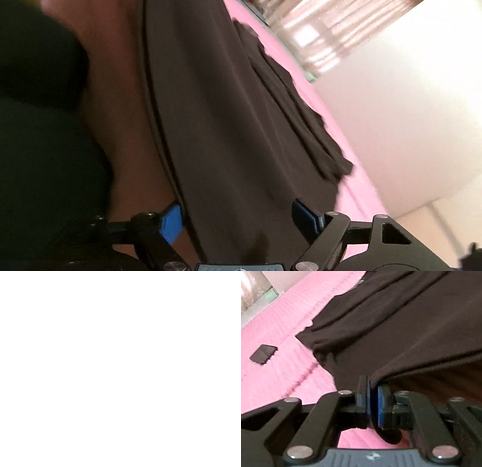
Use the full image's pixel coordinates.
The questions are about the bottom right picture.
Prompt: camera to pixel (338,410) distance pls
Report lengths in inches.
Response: Around 4.1 inches.

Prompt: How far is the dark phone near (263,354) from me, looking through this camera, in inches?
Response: Maybe 32.1 inches.

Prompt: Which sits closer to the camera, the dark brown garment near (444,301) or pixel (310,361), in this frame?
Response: Pretty sure it's the dark brown garment near (444,301).

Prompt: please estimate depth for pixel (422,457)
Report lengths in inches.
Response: 2.6 inches.

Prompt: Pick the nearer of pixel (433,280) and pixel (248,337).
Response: Pixel (433,280) is closest.

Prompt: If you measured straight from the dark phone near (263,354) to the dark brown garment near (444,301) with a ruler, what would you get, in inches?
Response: 24.7 inches

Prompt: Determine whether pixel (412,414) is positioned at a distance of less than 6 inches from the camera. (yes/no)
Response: yes

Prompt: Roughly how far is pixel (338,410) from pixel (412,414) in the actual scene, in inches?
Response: Somewhere around 1.2 inches.

